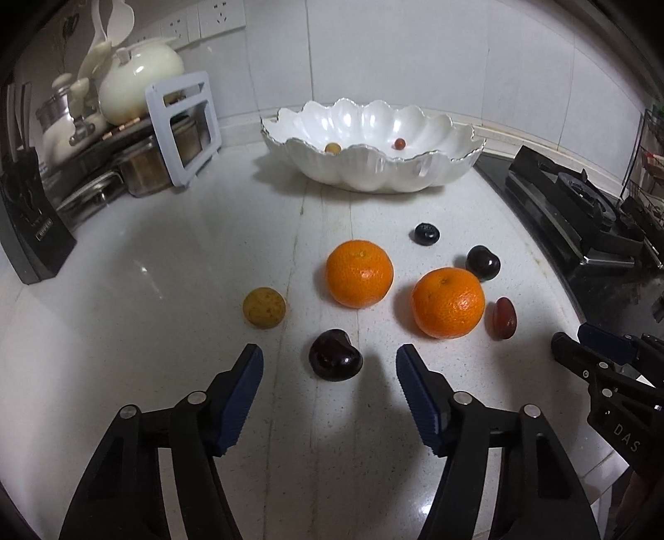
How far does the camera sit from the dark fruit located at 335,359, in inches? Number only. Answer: 4.9
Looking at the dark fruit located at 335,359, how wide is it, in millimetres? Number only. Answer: 24
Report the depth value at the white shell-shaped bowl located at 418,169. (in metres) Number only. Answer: 0.199
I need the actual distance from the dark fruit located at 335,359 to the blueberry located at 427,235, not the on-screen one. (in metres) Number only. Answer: 0.137
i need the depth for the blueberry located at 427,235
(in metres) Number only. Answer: 0.203
